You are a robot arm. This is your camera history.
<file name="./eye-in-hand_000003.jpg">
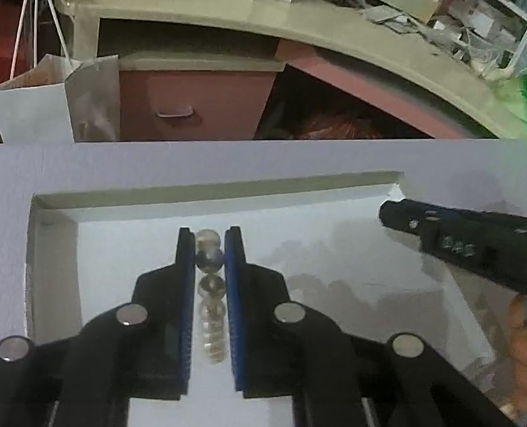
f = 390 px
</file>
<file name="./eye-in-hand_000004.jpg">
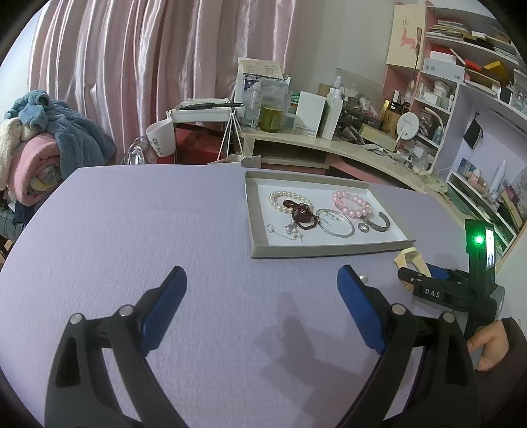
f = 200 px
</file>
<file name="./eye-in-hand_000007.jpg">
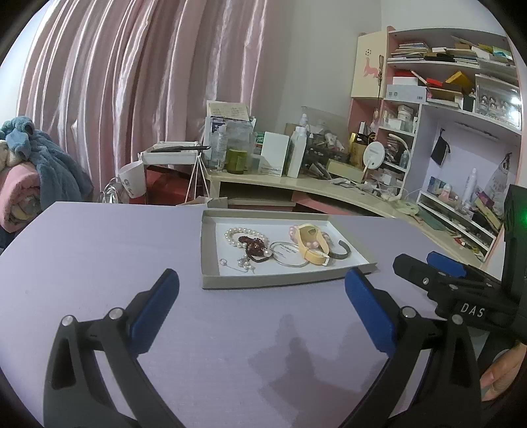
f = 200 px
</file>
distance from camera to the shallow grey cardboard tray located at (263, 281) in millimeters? 263
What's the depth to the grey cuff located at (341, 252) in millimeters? 386
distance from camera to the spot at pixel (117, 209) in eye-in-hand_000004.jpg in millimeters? 283
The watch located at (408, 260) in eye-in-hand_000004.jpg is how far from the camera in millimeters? 269
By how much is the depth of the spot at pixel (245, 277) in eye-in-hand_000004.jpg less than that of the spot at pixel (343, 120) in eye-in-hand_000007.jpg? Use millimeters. 910
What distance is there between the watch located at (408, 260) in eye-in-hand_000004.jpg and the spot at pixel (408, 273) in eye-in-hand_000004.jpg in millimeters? 58
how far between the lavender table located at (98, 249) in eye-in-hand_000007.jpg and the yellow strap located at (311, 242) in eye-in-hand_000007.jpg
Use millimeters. 394
